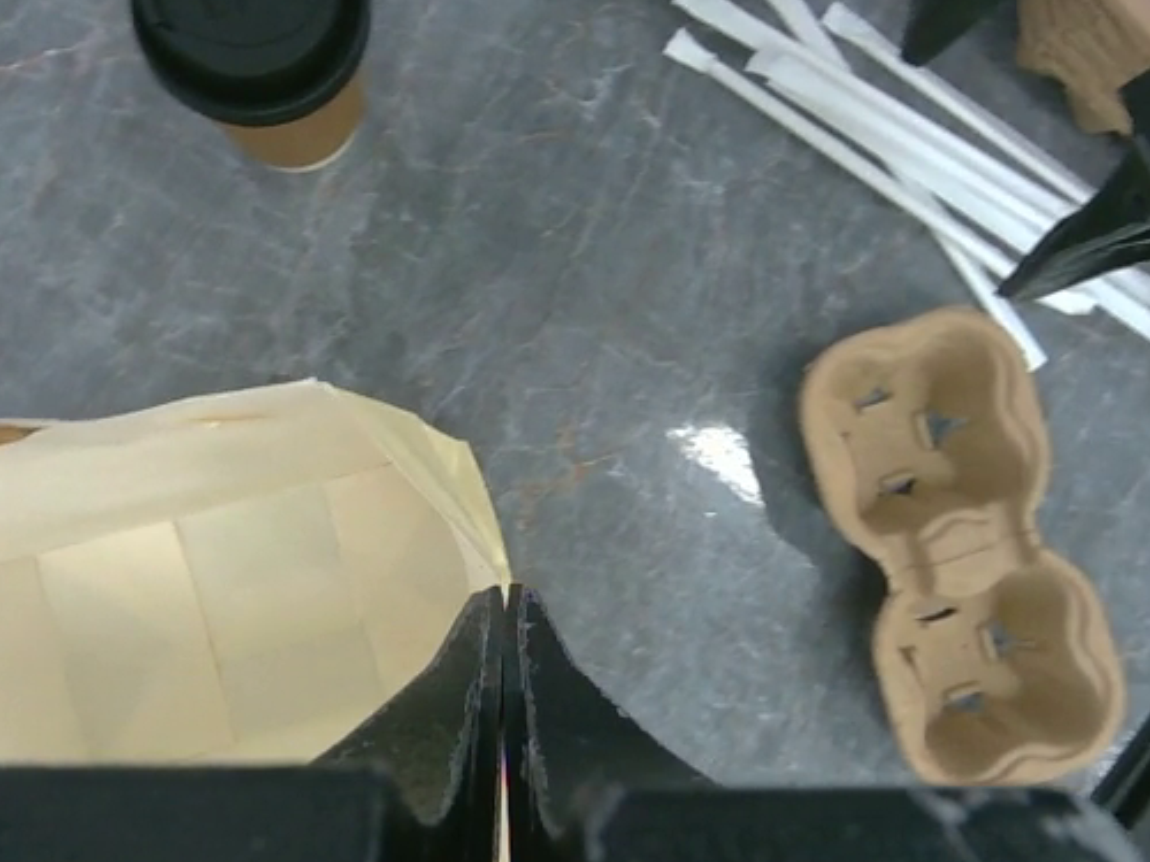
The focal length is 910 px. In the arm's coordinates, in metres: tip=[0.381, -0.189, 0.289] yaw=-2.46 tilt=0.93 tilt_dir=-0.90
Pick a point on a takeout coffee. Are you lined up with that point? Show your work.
Takeout coffee: at (254, 44)
Where the gripper would land if lowered vertically: (501, 567)
Gap right in the picture: about -0.088 m
Gap up in the picture: about 0.191 m
Picture right, in the arm's axes = (cos(yaw), sin(yaw)) = (cos(-2.46), sin(-2.46)) = (-0.777, -0.630)
Picture up, in the arm's axes = (-sin(yaw), cos(yaw)) = (0.630, -0.777)
Move = gap right * picture right + gap up * picture up = -0.088 * (-0.777, -0.630) + 0.191 * (0.630, -0.777) = (0.189, -0.093) m
Target = tip + move = (0.381, -0.189) + (0.189, -0.093) = (0.570, -0.282) m
Length of the move = sqrt(0.189^2 + (-0.093)^2) = 0.211 m
Lined up (within 0.02 m)? 0.211 >= 0.02, so no
